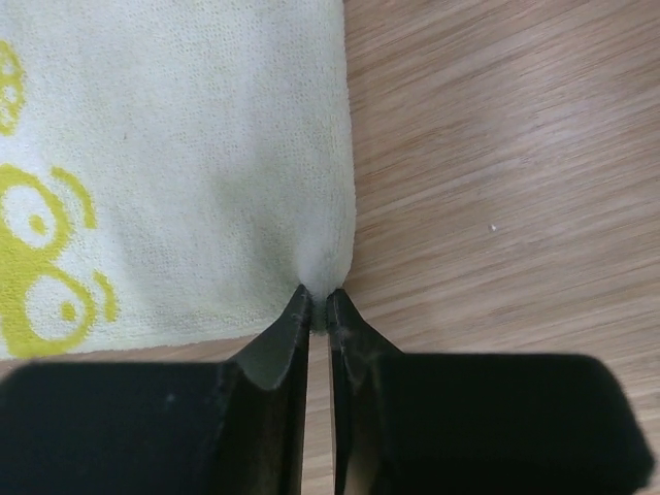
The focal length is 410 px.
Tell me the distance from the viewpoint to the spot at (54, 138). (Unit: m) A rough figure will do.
0.14 m.

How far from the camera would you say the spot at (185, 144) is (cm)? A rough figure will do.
13 cm.

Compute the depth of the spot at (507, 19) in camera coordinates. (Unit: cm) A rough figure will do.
12 cm.

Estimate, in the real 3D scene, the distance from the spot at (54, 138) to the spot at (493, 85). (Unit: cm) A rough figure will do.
15 cm.

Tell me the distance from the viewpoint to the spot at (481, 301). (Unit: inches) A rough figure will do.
6 in.

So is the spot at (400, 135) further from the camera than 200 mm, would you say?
No.

